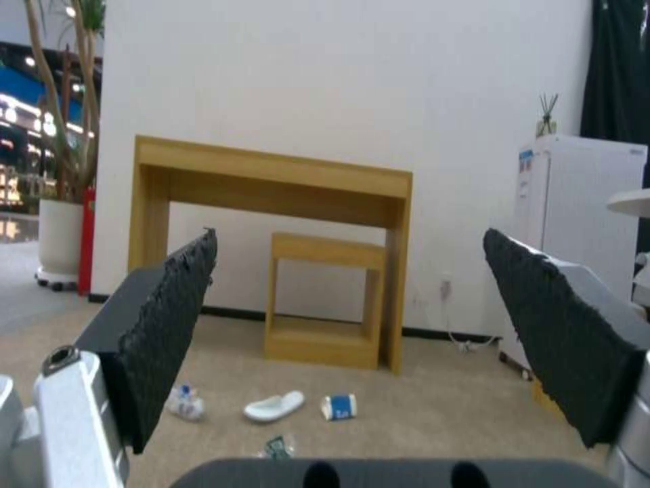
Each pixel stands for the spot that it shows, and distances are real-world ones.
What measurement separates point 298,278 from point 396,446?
3.999ft

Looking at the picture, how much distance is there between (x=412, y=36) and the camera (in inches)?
85.74

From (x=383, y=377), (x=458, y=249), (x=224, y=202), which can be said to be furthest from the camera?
(x=458, y=249)

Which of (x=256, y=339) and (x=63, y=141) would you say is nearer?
(x=256, y=339)

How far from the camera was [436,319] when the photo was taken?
225.1 centimetres

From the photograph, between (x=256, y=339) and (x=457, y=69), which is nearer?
(x=256, y=339)

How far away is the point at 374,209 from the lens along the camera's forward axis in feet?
6.30

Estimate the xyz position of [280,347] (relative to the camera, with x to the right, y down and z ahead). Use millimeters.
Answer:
(-216, 377, 1595)

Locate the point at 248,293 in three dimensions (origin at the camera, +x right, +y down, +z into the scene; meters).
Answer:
(-0.501, 0.242, 2.155)

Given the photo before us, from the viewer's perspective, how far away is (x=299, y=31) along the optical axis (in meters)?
2.12

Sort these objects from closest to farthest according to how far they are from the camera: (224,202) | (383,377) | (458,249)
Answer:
(383,377)
(224,202)
(458,249)

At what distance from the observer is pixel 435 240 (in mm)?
2237

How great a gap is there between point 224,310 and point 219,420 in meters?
1.10

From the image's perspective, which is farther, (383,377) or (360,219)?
(360,219)

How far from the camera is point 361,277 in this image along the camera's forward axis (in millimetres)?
2197

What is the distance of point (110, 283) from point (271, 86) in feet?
4.58

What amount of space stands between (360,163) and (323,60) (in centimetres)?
55.5

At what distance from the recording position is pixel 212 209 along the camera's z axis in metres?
2.14

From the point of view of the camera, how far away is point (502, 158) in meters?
2.25

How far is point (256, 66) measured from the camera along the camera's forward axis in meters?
2.11

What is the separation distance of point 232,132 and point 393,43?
1.15m

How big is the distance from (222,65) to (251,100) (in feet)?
0.81

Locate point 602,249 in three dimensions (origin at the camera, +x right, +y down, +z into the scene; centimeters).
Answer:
(147.0, 2.3, 171.6)
